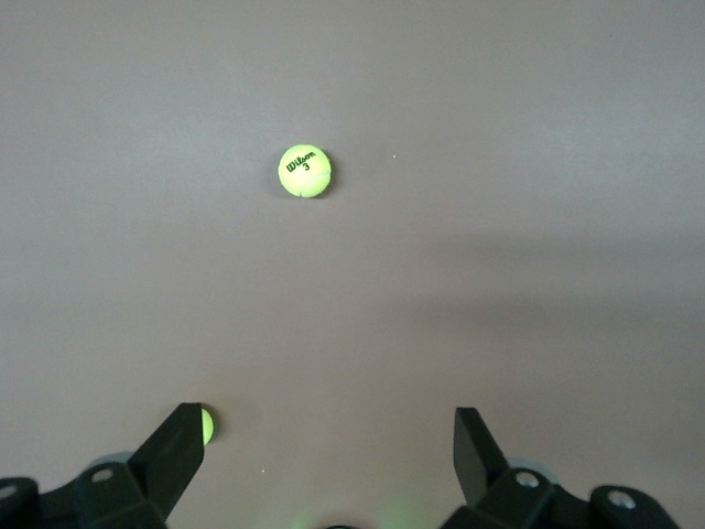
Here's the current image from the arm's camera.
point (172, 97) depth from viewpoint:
59.1 cm.
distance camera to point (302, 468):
68.4 cm.
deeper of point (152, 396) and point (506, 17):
Point (152, 396).
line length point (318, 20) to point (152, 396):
60.7 cm.
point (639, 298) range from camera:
62.3 cm.
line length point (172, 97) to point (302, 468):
59.3 cm.
